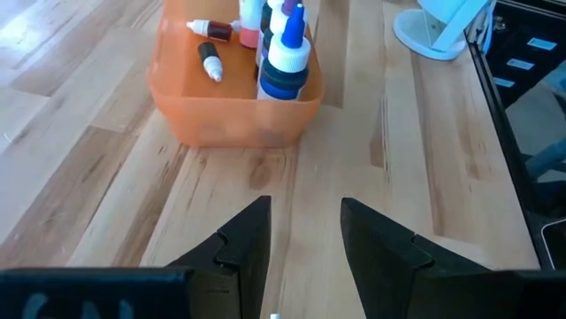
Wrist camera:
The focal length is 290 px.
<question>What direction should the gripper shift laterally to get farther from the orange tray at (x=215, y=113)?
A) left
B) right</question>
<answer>B</answer>
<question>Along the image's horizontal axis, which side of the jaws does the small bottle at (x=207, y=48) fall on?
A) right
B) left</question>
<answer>B</answer>
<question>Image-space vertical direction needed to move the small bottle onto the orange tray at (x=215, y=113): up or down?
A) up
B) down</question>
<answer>B</answer>
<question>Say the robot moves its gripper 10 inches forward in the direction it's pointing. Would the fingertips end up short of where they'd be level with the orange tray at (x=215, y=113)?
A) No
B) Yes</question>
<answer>A</answer>
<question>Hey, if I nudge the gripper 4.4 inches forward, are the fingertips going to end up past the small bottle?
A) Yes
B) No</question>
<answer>B</answer>
